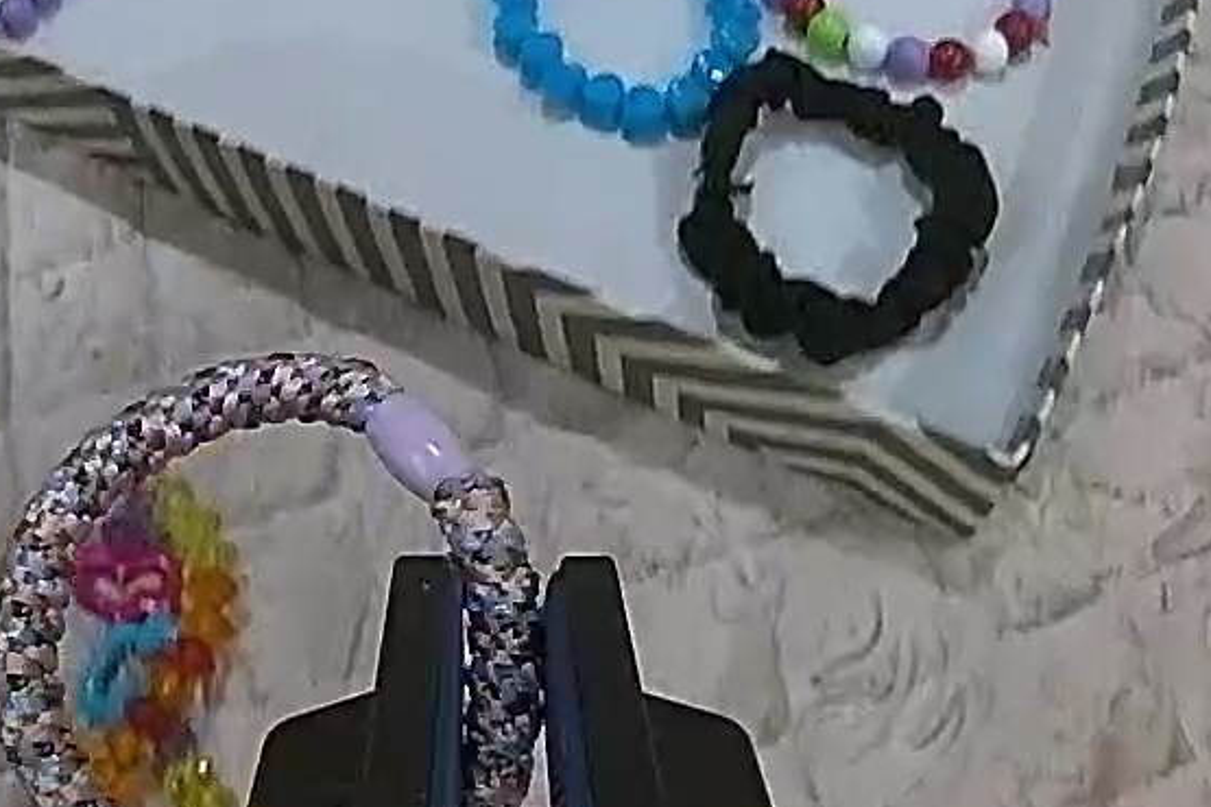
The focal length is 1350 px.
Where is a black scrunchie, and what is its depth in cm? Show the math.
Pixel: (758, 291)
Opposite edges: (697, 176), (978, 262)
Size in pixels = √((978 - 697)² + (262 - 176)²) = 294 px
Real size ≈ 5.7 cm
Distance = focal length · real size / size in pixels = 1350 · 5.7 / 294 = 26.2 cm
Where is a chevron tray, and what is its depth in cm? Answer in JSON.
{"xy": [260, 44], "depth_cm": 30.6}
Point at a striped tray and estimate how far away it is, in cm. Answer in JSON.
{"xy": [782, 408], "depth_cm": 21.7}
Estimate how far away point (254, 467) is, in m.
0.251
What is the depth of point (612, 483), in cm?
24.2
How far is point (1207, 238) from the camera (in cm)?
25.5
